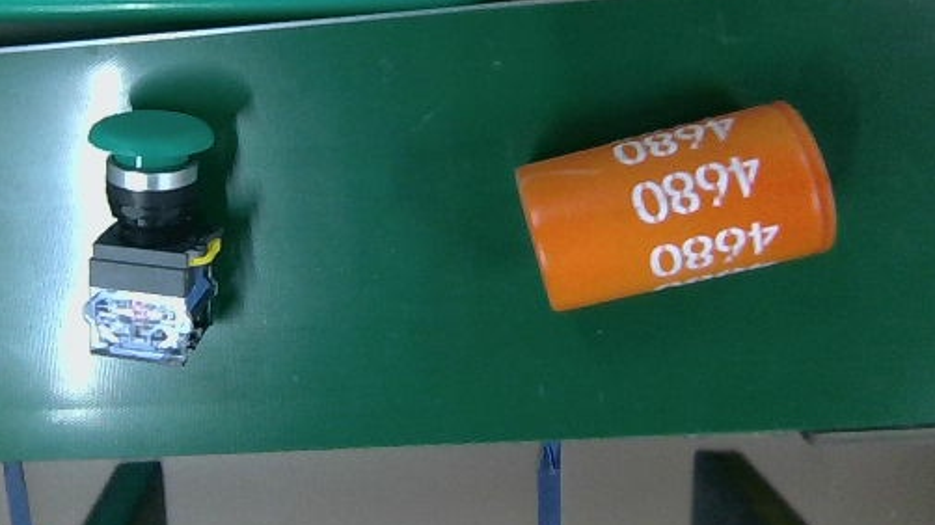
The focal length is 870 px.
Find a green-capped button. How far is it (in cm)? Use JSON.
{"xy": [142, 140], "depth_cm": 26.2}
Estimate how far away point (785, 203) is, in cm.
23.6
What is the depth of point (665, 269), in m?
0.244
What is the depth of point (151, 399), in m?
0.308
